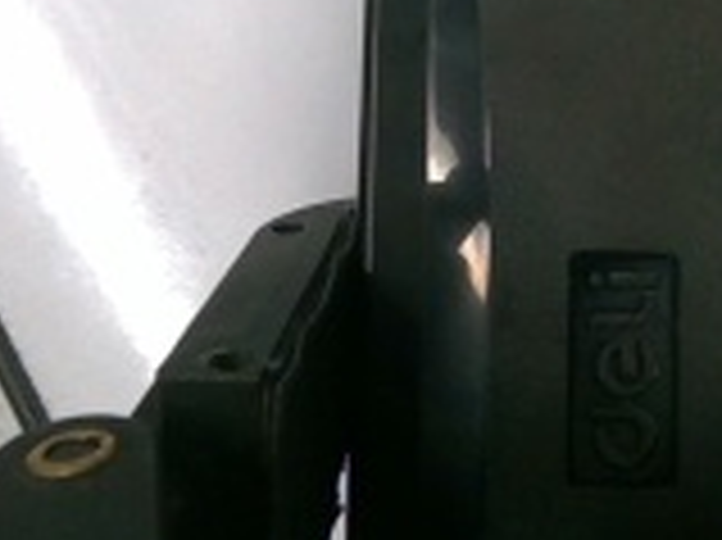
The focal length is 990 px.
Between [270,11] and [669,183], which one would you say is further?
[270,11]

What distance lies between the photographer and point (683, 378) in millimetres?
73

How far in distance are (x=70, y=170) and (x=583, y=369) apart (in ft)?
0.28

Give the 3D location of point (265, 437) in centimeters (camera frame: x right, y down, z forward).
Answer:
(-0.6, 1.0, 6.3)

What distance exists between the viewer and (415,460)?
0.08m

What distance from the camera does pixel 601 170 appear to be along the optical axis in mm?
76

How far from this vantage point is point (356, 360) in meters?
0.08

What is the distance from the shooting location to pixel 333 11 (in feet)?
0.43

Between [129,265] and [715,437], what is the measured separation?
0.09m

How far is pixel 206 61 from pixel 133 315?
35mm

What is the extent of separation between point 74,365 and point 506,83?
79 mm

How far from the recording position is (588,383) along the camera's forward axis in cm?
7.4

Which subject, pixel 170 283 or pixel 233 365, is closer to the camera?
pixel 233 365

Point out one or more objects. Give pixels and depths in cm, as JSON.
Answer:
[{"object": "black whiteboard eraser", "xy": [624, 111], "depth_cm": 7.6}]

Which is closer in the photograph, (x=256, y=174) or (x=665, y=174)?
(x=665, y=174)

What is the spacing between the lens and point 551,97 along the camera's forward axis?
77mm

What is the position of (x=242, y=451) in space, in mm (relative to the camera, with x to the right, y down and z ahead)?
(-7, 11, 63)

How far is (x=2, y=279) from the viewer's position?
5.45 inches
